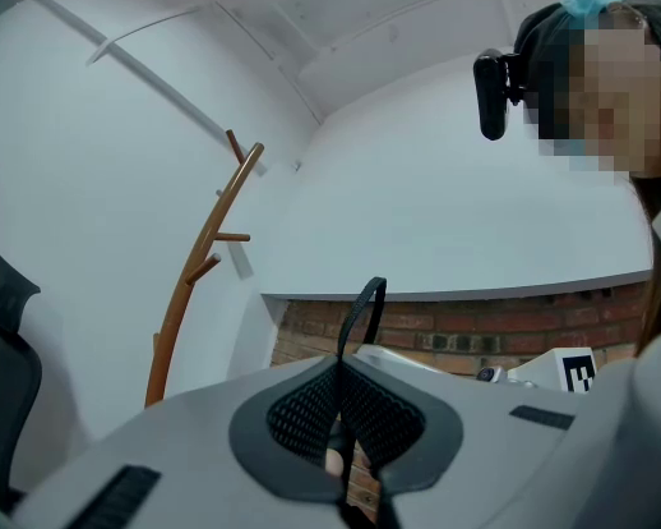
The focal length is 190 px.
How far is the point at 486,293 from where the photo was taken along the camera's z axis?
14.49 inches

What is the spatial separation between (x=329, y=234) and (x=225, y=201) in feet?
1.407

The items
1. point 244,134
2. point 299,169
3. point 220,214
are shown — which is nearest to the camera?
point 220,214

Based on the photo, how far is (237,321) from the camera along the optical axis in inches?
31.26

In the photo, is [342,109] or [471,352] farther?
[342,109]

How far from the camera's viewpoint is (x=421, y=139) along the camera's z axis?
65.5cm

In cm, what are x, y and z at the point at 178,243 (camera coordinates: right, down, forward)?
(-66.9, -9.2, 71.5)

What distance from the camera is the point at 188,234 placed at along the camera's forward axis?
29.66 inches

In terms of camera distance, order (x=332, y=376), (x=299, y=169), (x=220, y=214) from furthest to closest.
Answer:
(x=299, y=169)
(x=220, y=214)
(x=332, y=376)

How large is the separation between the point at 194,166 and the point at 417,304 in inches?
45.06

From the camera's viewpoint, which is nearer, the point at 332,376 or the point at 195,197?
the point at 332,376

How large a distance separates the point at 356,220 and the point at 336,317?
380mm

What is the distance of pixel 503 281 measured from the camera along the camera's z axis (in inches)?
13.16

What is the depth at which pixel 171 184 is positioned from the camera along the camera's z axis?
27.24 inches

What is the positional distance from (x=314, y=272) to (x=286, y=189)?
652mm

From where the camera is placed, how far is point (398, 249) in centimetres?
53.0

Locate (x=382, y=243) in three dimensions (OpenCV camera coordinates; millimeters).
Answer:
(158, -65, 574)

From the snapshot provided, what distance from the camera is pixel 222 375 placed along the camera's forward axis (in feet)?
2.303

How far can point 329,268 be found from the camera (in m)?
0.661

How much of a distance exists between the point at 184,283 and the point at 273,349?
69.6cm

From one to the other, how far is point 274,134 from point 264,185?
0.460 metres

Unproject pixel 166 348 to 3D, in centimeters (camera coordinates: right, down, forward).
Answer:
(-27.0, 13.8, 24.6)

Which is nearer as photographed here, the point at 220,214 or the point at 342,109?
the point at 220,214
